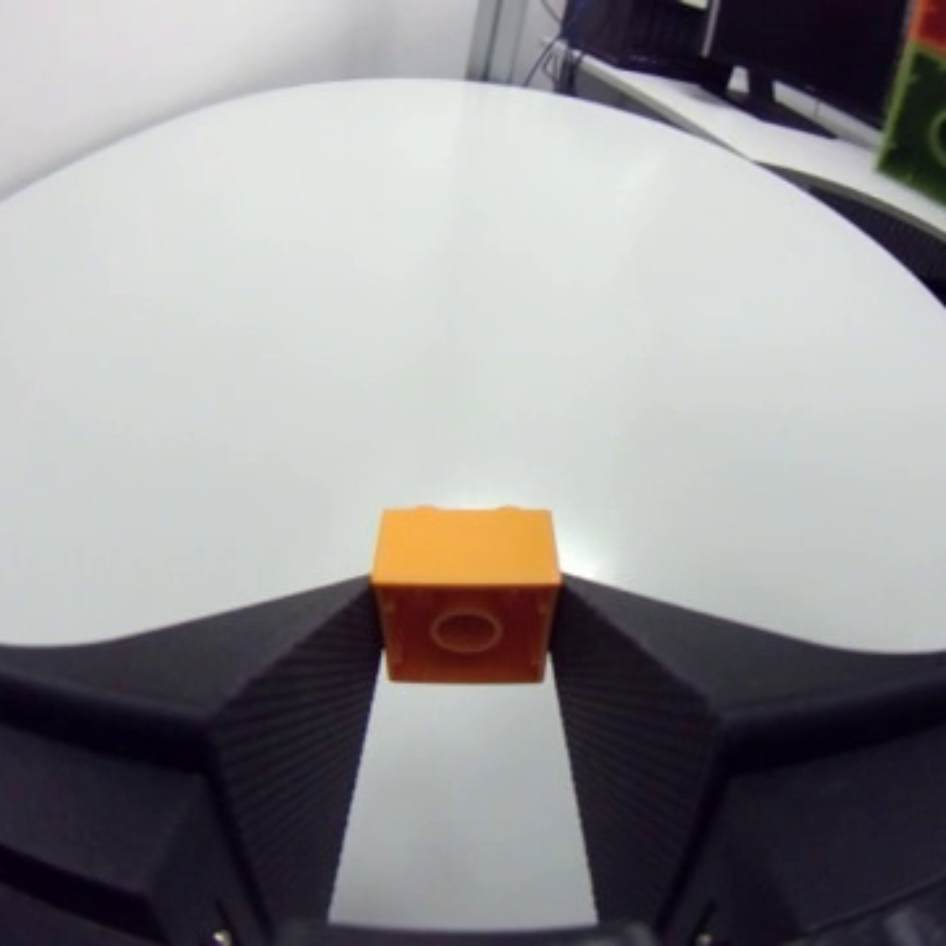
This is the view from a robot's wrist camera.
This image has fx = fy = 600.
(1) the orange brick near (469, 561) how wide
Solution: roughly 2.9 cm
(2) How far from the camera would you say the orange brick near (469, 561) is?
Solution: Roughly 9.5 cm from the viewpoint.
